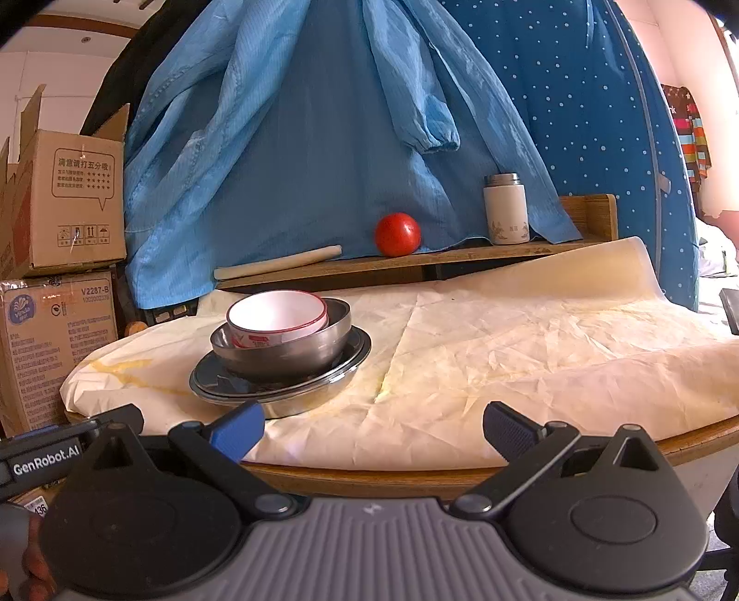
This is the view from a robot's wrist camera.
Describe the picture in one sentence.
A gripper faces a paper-covered table with stacked bowls on it, with a rolling pin, a round red object and a flask on a wooden ledge behind, blue fabric hanging at the back and cardboard boxes to the left.
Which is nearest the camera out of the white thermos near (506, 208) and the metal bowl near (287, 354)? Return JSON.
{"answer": "metal bowl"}
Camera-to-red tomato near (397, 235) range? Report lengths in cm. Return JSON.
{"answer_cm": 49.5}
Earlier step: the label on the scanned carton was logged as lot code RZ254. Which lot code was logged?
Lot code RZ254
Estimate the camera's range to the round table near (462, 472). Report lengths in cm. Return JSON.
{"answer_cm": 16.7}
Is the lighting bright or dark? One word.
Bright
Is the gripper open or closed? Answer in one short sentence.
The gripper is open.
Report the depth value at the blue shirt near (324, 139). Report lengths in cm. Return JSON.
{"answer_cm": 54.0}
